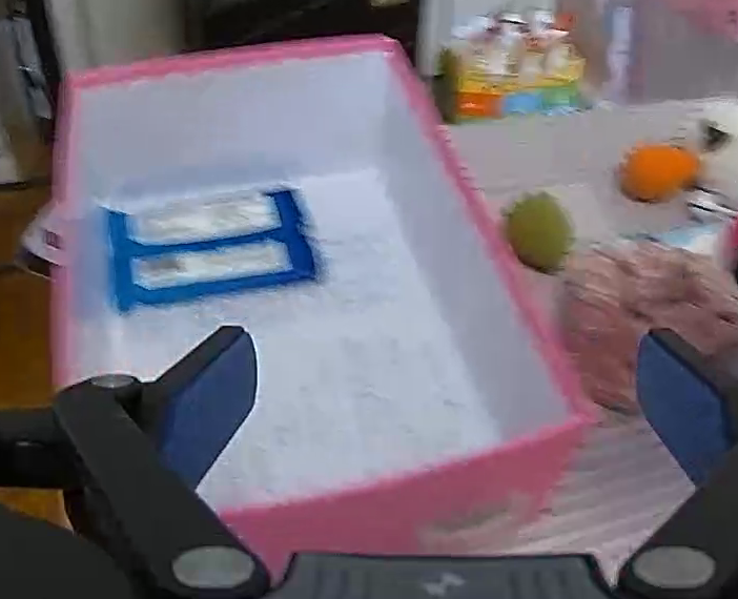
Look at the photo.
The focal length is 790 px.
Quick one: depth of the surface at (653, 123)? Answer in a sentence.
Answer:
Looking through the camera, the surface at (653, 123) is about 57.7 cm away.
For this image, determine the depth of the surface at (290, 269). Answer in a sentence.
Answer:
From where the picture was taken, the surface at (290, 269) is about 45.3 cm away.
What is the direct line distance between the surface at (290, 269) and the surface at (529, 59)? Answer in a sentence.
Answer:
distance from the surface at (290, 269) to the surface at (529, 59) is roughly 103.0 cm
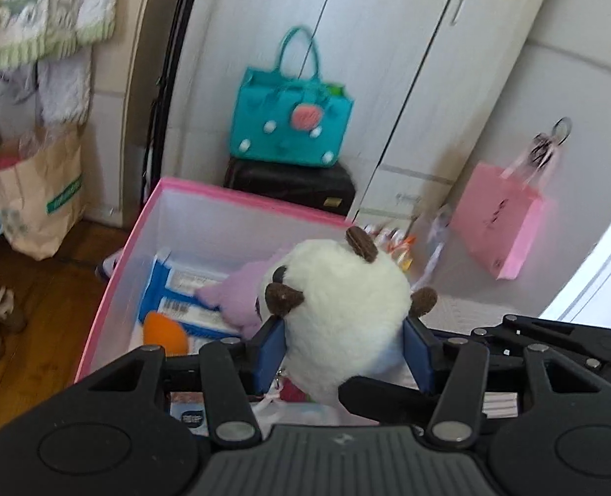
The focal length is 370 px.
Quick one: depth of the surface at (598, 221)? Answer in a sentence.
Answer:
Looking through the camera, the surface at (598, 221) is about 67.9 cm away.
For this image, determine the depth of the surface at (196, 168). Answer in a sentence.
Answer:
From where the picture was taken, the surface at (196, 168) is about 107.6 cm away.
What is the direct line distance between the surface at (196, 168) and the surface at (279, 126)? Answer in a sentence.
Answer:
distance from the surface at (196, 168) to the surface at (279, 126) is roughly 35.1 cm
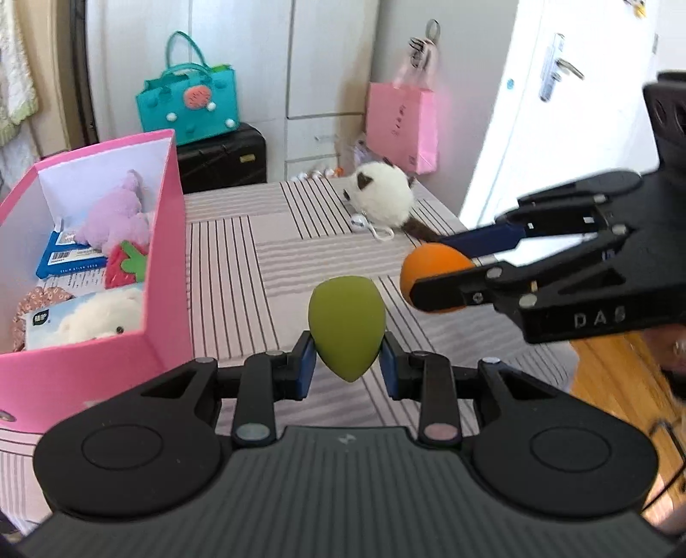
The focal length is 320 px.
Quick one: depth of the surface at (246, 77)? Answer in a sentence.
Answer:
Looking through the camera, the surface at (246, 77) is about 89.9 cm away.
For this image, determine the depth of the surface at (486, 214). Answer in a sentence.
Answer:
From where the picture was taken, the surface at (486, 214) is about 90.9 cm away.
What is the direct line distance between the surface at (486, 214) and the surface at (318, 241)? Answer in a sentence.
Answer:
distance from the surface at (486, 214) to the surface at (318, 241) is roughly 74.0 cm
